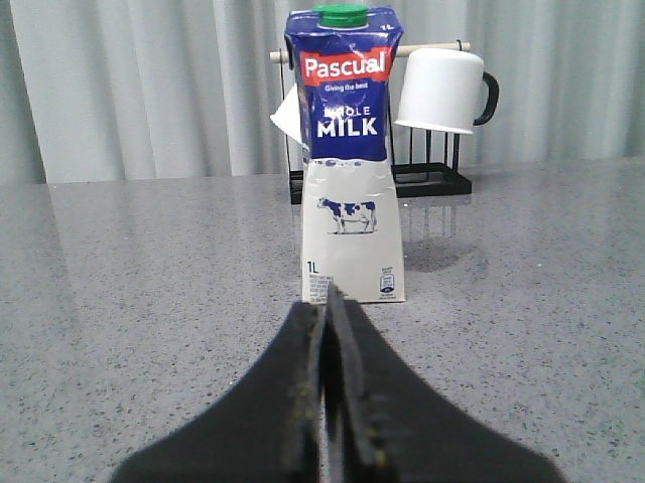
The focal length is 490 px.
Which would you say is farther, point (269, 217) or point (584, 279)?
point (269, 217)

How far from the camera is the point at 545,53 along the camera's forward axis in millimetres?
726

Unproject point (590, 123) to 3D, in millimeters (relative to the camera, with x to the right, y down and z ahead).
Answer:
(414, -149, 773)

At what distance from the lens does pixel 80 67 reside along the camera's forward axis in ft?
2.391

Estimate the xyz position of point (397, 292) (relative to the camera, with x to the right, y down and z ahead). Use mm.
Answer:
(53, 52, 353)

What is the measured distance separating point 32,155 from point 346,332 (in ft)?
2.761

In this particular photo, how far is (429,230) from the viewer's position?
497 mm

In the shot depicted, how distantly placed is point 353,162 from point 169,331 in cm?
16.8

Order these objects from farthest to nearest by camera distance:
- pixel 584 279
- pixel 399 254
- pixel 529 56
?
pixel 529 56 → pixel 584 279 → pixel 399 254

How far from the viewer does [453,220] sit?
524mm

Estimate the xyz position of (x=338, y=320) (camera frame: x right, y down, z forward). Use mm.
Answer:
(3, 22, 107)

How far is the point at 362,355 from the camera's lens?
0.088m

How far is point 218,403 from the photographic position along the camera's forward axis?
0.072 meters

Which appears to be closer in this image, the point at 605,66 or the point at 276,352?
the point at 276,352

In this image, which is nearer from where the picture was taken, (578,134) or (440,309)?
(440,309)

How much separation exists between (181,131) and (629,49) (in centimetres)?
67.2

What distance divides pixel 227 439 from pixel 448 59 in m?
0.539

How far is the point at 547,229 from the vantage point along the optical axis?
484mm

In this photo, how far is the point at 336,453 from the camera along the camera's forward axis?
3.65 inches

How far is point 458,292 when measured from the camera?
369 mm

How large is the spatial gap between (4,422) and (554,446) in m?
0.270

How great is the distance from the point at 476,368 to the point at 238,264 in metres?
0.232

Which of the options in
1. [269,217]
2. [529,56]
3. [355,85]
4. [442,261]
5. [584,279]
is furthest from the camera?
[529,56]
